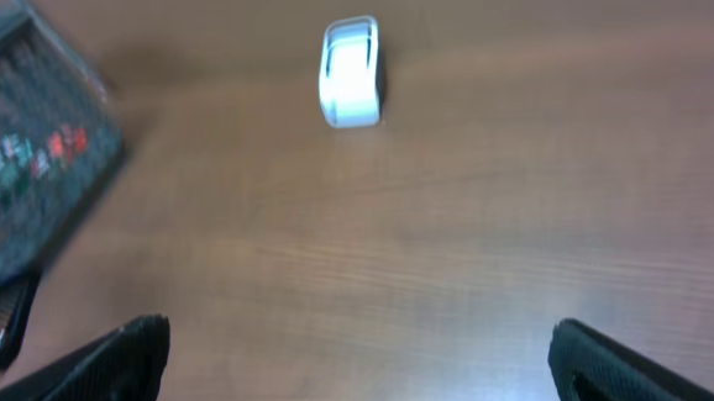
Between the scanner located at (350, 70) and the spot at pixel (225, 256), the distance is 31.5 centimetres.
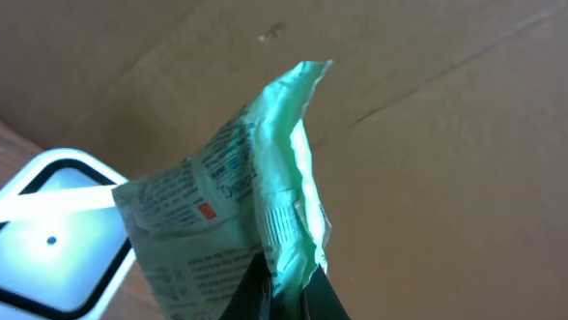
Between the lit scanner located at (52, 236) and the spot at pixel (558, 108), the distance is 36.1 centimetres.
